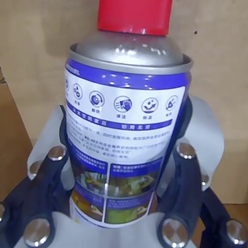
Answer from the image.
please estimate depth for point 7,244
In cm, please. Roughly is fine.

6 centimetres

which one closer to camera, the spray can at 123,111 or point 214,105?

The spray can at 123,111

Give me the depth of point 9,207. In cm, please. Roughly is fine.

7 centimetres

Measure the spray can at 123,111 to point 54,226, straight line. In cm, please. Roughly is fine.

5 centimetres

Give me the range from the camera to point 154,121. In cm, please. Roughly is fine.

8 centimetres

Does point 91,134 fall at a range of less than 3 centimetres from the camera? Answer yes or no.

No

